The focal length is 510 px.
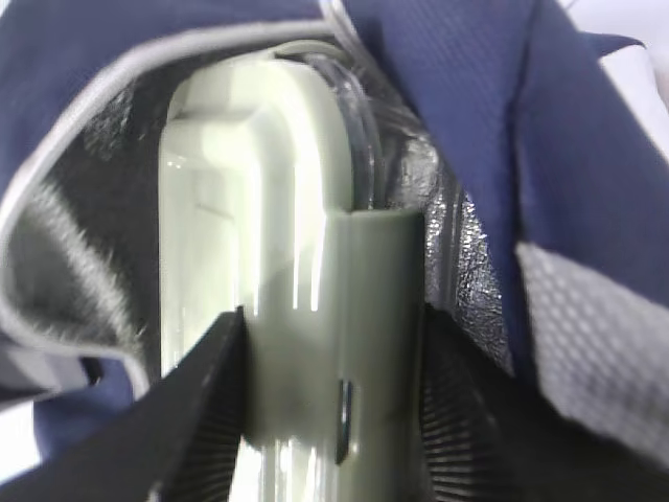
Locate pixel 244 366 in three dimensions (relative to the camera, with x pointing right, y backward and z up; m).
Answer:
(-0.019, -0.105, -0.027)

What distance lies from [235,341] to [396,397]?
3.3 cm

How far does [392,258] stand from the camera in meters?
0.093

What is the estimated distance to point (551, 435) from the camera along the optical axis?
0.069 meters

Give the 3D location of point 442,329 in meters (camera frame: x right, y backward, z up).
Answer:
(0.021, -0.101, -0.019)

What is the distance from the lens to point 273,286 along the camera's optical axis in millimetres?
99

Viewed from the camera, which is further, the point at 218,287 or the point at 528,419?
the point at 218,287

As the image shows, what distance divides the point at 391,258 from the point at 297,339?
0.077ft

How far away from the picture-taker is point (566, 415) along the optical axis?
0.243 feet

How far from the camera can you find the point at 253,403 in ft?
0.343

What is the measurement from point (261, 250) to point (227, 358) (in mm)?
21

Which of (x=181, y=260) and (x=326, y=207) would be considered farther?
(x=181, y=260)

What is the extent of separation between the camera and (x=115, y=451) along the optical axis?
2.61 inches

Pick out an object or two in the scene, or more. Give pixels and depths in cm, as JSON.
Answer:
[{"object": "lunch box", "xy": [304, 263], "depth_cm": 9.5}]

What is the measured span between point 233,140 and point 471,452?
71 millimetres

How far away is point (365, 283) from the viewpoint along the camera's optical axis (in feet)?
0.303

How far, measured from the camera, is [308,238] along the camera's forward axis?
94mm

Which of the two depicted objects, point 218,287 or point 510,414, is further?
point 218,287
